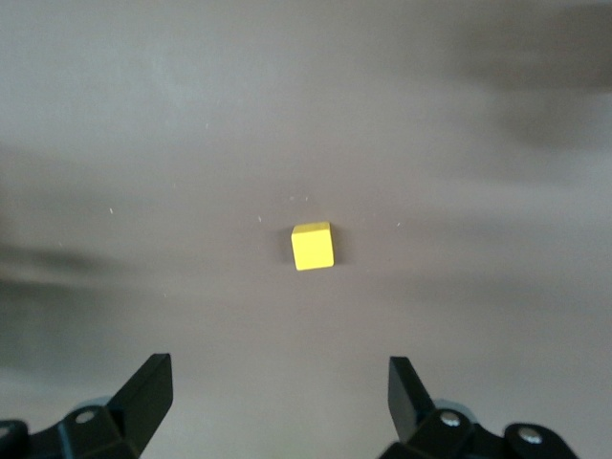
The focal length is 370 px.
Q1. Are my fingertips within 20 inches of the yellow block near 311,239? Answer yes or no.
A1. Yes.

